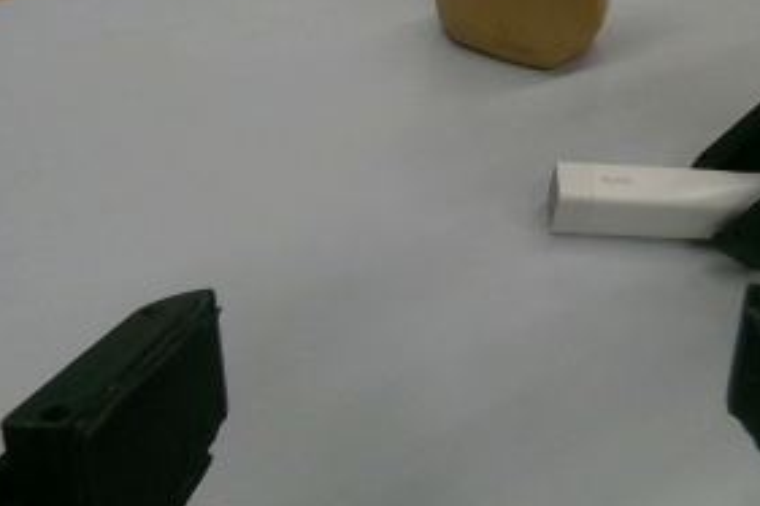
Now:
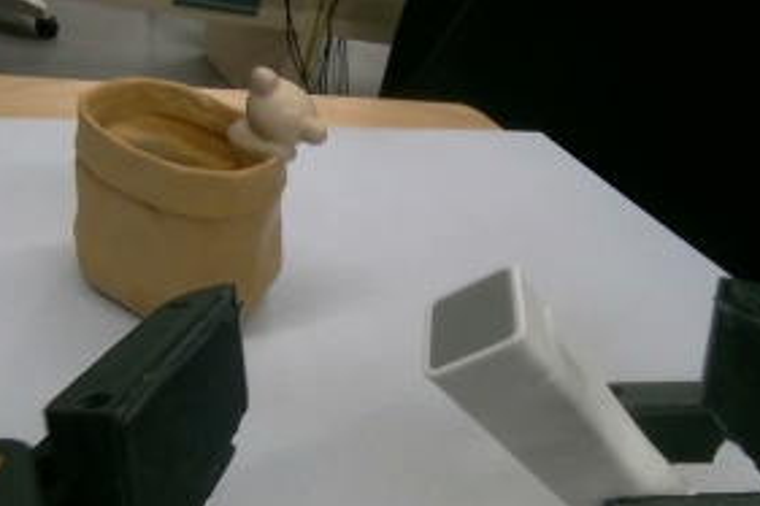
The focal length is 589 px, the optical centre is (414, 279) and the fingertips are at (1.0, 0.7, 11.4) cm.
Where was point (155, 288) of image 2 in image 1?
[521, 21]
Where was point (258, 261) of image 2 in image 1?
out of view
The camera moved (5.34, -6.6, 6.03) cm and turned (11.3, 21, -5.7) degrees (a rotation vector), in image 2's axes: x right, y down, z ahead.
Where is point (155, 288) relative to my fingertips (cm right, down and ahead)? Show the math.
Same point in image 1: (521, 21)
Lens distortion: small
Corrected for the turn = (521, 21) rotated by (-11.3, -21, 5.7) degrees = (321, 152)
Disparity in x = 321 - 155 = 166 px
Pixels from centre = 321 - 414 = -93 px
Depth = (focal length * move right - pixels from centre * move ahead) / disparity = (589 * 5.34 - (-93) * 6.03) / 166 = (3145.26 - (-560.79)) / 166 = 3706.05 / 166 = 22.3 cm
Right of the camera = (x - centre x) * depth / focal length = (155 - 414) * 22.3 / 589 = -9.8 cm
Down from the camera = (y - centre y) * depth / focal length = (288 - 279) * 22.3 / 589 = 0.3 cm
From the fingertips = (right, down, depth) - fingertips = (-9.8, 0.3, 22.3) - (1.0, 0.7, 11.4) = (-10.8, -0.4, 10.9) cm
Is that point where the fingertips would close? no
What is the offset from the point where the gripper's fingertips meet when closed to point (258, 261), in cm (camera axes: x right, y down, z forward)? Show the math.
Same point in image 1: out of view, so can't triangulate
Depth ~ 24.6 cm
Right of the camera = (x - centre x) * depth / focal length = (258 - 414) * 24.6 / 589 = -6.5 cm
Down from the camera = (y - centre y) * depth / focal length = (261 - 279) * 24.6 / 589 = -0.8 cm
From the fingertips = (right, down, depth) - fingertips = (-6.5, -0.8, 24.6) - (1.0, 0.7, 11.4) = (-7.5, -1.5, 13.2) cm
Is that point where the fingertips would close? no
